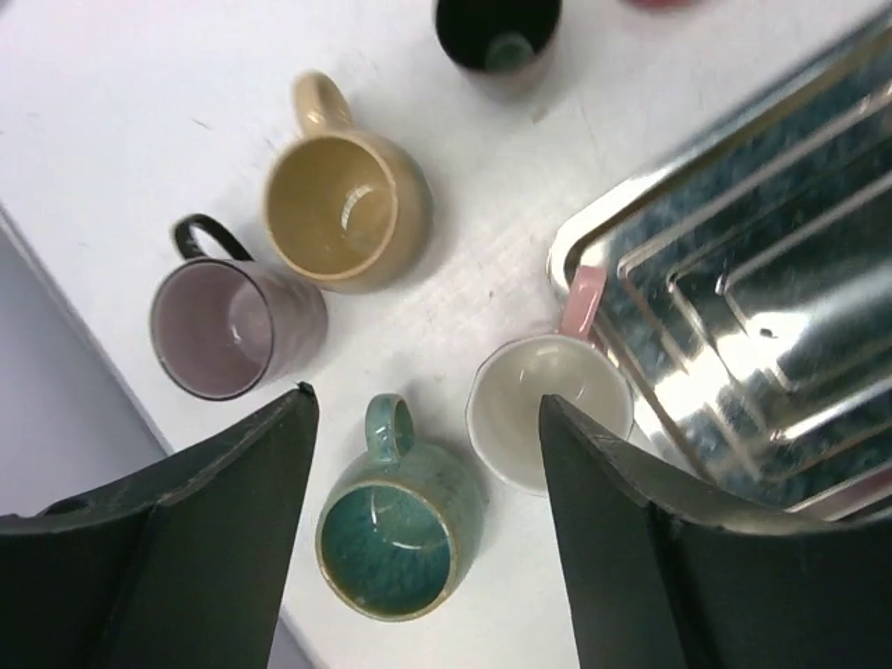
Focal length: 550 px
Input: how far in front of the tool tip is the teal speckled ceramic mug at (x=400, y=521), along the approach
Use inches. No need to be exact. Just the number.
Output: 3
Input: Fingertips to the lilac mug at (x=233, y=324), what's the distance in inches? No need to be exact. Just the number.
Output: 13
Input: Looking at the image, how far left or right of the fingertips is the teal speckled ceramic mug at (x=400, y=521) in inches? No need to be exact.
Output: left: 1
